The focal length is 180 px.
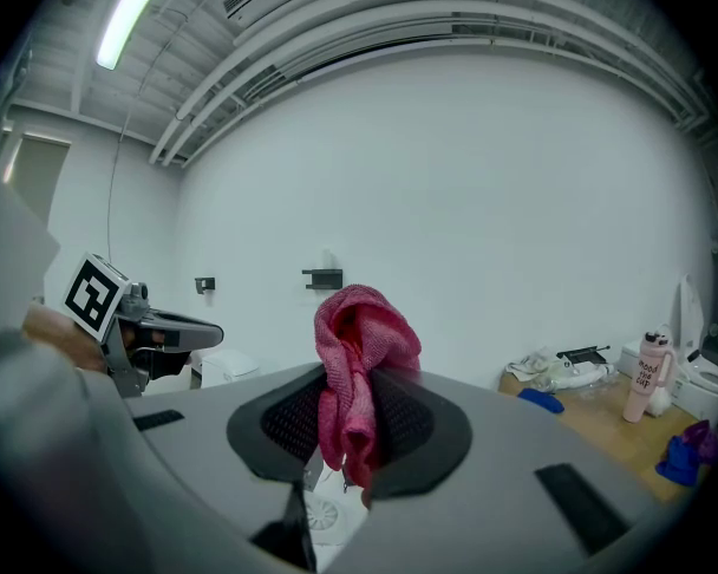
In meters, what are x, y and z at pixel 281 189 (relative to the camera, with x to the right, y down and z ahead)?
(-0.452, -0.569, 0.911)

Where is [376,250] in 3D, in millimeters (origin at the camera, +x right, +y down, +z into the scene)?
(74, -155, 756)

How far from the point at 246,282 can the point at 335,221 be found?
2.392 ft

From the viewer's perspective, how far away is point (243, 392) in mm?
63

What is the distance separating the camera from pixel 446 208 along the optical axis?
2.124 ft

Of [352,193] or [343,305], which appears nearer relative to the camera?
[343,305]

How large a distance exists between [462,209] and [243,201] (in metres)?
1.31

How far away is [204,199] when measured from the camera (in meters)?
1.25

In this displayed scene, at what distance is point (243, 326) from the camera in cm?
108.0

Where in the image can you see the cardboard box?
(613, 425)

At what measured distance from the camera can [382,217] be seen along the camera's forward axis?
2.419ft

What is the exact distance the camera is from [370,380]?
3.93 inches

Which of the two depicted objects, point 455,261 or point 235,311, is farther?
point 235,311

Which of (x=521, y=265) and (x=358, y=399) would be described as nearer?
(x=358, y=399)

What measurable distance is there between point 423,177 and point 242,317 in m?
1.33

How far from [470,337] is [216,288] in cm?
167.6

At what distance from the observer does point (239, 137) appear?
1074 millimetres

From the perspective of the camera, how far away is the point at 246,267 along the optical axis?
40.92 inches
